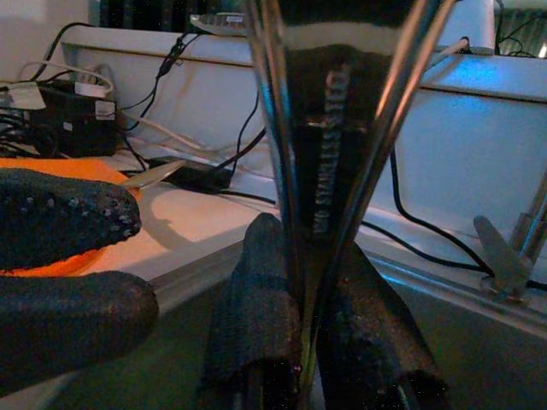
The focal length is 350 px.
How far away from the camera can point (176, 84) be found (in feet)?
1.967

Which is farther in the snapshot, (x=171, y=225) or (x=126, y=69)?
(x=126, y=69)

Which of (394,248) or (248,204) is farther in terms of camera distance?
(248,204)

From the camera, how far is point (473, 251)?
0.385 meters

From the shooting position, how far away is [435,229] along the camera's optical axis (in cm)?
38.3

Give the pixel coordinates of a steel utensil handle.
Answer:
(330, 144)

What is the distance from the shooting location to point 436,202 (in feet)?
1.353

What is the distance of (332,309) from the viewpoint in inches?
2.54

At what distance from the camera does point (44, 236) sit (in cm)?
10.4

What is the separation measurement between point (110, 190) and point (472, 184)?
1.296 feet

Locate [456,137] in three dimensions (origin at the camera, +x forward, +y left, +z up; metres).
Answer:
(0.389, -0.212, 0.072)

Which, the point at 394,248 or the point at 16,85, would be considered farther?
the point at 16,85

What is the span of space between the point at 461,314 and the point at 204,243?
0.273 metres

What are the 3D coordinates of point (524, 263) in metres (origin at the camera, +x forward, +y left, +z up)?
(0.315, -0.236, -0.059)

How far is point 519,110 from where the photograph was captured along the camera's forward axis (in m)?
0.356

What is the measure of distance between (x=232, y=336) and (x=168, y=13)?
2.379 feet

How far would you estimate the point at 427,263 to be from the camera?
40.3cm

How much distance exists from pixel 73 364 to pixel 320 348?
5.3 centimetres
